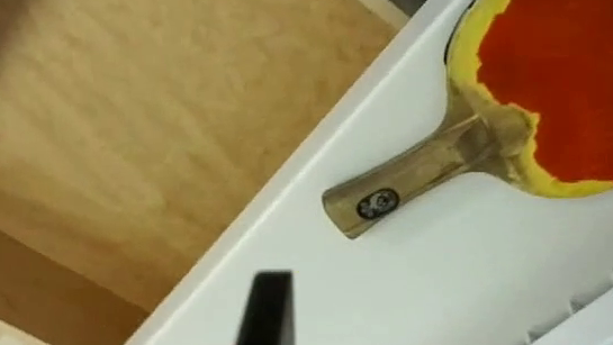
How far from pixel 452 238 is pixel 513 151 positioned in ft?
0.25

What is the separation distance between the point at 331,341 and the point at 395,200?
0.14 m

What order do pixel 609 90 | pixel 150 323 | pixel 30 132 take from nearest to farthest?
pixel 609 90 → pixel 150 323 → pixel 30 132

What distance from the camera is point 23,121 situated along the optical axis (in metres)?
0.66

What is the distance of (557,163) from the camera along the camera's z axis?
0.46m

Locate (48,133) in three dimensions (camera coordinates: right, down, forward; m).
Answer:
(-0.199, -0.030, 0.659)

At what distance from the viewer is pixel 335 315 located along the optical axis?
533 millimetres

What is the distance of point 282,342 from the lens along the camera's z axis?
132 mm

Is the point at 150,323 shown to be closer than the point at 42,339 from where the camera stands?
Yes

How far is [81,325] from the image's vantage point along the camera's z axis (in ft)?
2.31

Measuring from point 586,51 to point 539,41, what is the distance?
0.03 metres

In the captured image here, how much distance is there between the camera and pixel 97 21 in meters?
0.61

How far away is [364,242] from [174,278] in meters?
0.28

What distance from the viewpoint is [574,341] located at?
455mm

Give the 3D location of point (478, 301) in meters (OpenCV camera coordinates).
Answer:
(0.111, 0.084, 0.523)

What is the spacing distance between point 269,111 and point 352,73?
0.238 feet

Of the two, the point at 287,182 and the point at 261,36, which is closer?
the point at 287,182

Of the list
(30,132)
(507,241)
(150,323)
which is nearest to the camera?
(507,241)

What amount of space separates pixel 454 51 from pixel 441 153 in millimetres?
55

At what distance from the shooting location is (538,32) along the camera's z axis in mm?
421

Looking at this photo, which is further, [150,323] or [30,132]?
[30,132]

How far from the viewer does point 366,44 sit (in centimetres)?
61.2

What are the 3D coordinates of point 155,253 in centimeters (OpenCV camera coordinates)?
(-13.0, 7.1, 72.5)
